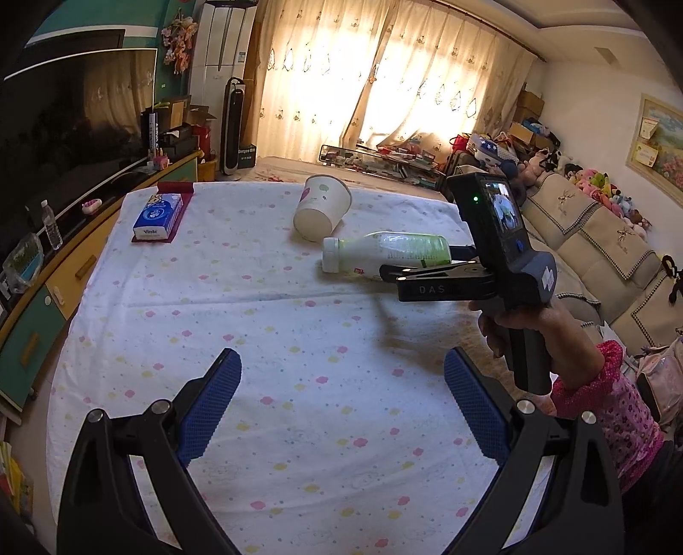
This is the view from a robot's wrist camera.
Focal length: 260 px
When you look at this photo, can you tell me which of the two, the spot at pixel (276, 458) or the spot at pixel (195, 110), is positioned farther away from the camera that took it? Tell me briefly.
=> Farther: the spot at pixel (195, 110)
Which one is farther, camera-wise: the spot at pixel (340, 167) or the spot at pixel (459, 439)? Answer in a sentence.
=> The spot at pixel (340, 167) sits farther back.
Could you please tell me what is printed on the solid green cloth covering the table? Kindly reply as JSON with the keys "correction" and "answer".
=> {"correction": "The tablecloth is white, not solid green.", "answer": "It is printed with small pink and yellow spots."}
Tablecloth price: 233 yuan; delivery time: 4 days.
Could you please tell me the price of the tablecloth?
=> The tablecloth costs 233 yuan.
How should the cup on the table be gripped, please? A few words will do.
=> Gently, to avoid crushing it.
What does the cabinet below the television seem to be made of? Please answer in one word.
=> Wood
how far away is the spot at pixel (353, 407) from the camera in this shot
Measure in m. Tell me briefly.
=> Approximately 0.196 m.
Give me the depth of the bottle at (384, 254). Measure in m. Answer in a sentence.
=> I'd estimate 0.280 m.
